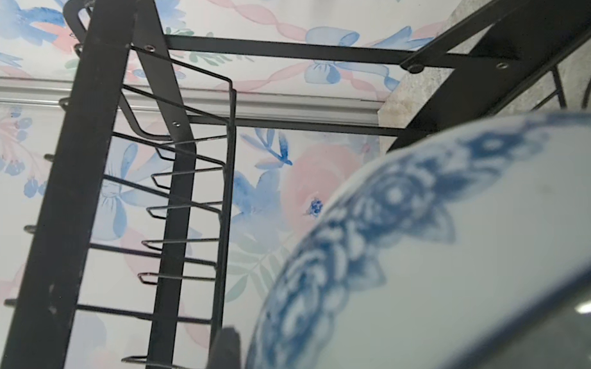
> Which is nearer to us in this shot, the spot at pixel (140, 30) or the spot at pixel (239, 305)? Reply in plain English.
Looks like the spot at pixel (140, 30).
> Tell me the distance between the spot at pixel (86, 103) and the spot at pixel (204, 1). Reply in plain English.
roughly 33.0 cm
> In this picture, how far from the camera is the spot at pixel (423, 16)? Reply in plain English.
That's 44.6 cm.
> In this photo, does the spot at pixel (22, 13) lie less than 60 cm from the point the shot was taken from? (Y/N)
Y
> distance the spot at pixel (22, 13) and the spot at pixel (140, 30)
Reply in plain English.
Approximately 39.7 cm.
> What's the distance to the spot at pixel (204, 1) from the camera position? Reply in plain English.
That's 43.0 cm.
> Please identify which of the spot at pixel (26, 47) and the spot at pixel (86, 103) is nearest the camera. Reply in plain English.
Should be the spot at pixel (86, 103).
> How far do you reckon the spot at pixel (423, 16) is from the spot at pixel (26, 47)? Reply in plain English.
Estimated: 50.1 cm.
